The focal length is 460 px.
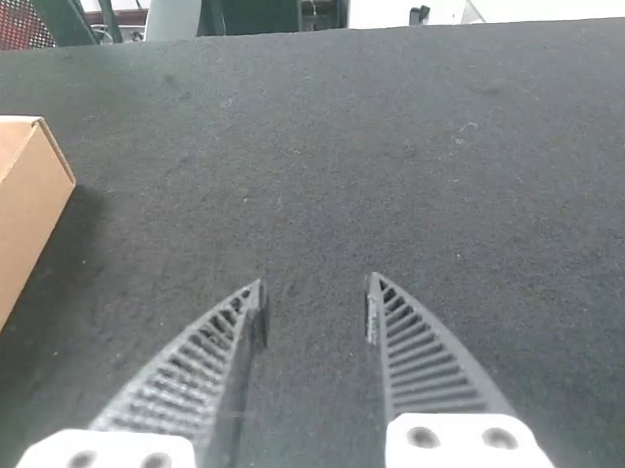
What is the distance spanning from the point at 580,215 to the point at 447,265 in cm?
9.0

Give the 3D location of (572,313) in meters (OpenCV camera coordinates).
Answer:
(0.126, 0.039, 0.223)

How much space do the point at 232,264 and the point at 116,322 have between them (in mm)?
64

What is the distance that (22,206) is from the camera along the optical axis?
9.40 inches

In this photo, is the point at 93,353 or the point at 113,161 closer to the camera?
the point at 93,353

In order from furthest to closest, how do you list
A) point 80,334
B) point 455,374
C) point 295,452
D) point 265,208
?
point 265,208 → point 80,334 → point 295,452 → point 455,374

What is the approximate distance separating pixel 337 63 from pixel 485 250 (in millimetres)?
221

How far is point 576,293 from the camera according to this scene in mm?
230

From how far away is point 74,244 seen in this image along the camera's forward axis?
10.17 inches

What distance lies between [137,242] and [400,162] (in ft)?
0.563

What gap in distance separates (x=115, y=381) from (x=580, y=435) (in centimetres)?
19.8

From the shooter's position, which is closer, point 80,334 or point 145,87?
point 80,334

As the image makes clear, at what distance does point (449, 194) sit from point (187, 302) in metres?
0.166

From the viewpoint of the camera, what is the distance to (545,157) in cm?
30.0

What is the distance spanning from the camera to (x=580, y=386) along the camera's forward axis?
19.9 centimetres

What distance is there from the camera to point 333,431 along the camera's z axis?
0.188 metres

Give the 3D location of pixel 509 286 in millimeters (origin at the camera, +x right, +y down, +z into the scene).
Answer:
(101, 27, 234)

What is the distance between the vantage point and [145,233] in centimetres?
26.3

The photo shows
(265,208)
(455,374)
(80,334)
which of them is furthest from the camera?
(265,208)

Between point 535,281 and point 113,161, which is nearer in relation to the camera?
point 535,281

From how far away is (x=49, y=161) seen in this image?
0.864ft

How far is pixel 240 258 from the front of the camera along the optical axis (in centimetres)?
24.9

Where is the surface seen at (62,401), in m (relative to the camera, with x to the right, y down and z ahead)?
(-0.109, 0.073, 0.198)
